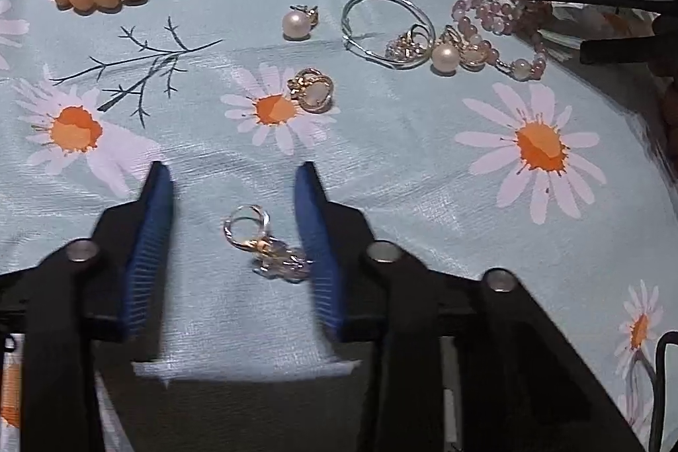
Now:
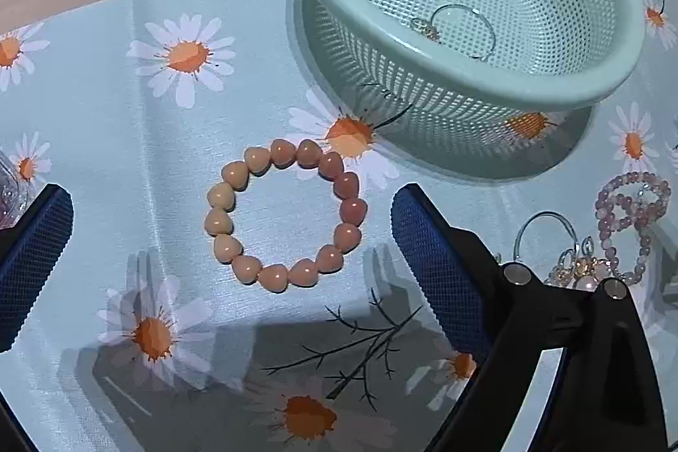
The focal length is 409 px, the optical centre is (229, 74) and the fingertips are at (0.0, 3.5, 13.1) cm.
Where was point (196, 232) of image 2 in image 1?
out of view
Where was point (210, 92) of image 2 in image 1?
out of view
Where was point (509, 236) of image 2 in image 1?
[336, 3]
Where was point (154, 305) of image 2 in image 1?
out of view
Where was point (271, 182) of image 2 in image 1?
out of view
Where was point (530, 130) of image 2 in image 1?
out of view
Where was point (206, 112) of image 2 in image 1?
out of view
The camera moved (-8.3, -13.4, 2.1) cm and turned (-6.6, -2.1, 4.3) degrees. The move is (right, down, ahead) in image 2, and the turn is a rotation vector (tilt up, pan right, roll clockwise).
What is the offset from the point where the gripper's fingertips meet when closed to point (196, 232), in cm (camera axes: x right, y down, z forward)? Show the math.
Match in image 1: out of view, so can't triangulate
Depth ~ 17.0 cm
Right of the camera ~ -1.5 cm
Down from the camera ~ 7.0 cm
From the fingertips = (right, down, depth) - fingertips = (-1.5, 7.0, 17.0) - (0.0, 3.5, 13.1) = (-1.5, 3.5, 3.9) cm
If I closed now, would that point be between the fingertips? no
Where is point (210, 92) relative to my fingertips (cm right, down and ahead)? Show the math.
Match in image 1: out of view, so can't triangulate
Depth ~ 21.2 cm
Right of the camera = (x - centre x) * depth / focal length = (210 - 229) * 21.2 / 409 = -1.0 cm
Down from the camera = (y - centre y) * depth / focal length = (92 - 74) * 21.2 / 409 = 0.9 cm
From the fingertips = (right, down, depth) - fingertips = (-1.0, 0.9, 21.2) - (0.0, 3.5, 13.1) = (-1.0, -2.6, 8.1) cm
If I closed now, would that point be between the fingertips? no
